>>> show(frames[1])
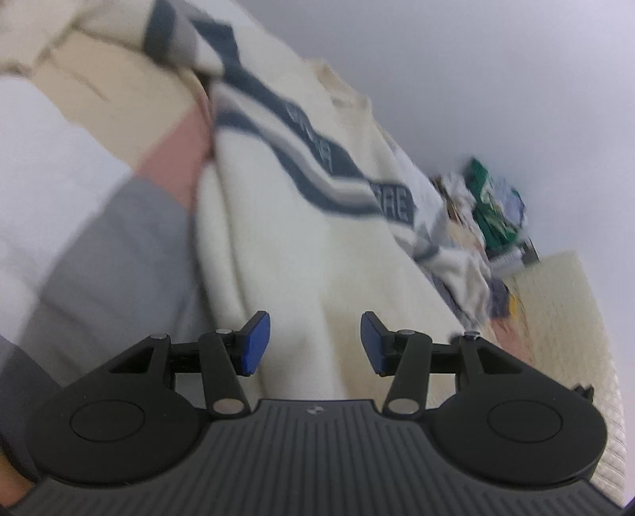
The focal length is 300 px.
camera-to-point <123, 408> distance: 5 centimeters
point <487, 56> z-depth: 92 centimeters
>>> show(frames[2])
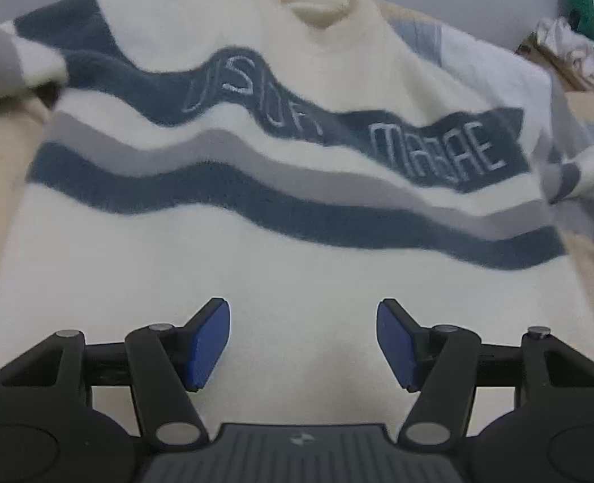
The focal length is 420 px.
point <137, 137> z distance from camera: 26 centimeters
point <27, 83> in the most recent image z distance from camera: 25 centimeters
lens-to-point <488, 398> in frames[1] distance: 6 centimeters
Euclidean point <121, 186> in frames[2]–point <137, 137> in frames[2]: 4 centimeters
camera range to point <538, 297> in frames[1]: 101 centimeters
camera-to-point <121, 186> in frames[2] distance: 24 centimeters
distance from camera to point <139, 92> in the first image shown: 24 centimeters
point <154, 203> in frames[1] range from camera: 22 centimeters
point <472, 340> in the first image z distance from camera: 9 centimeters
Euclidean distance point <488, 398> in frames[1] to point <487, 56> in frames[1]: 141 centimeters
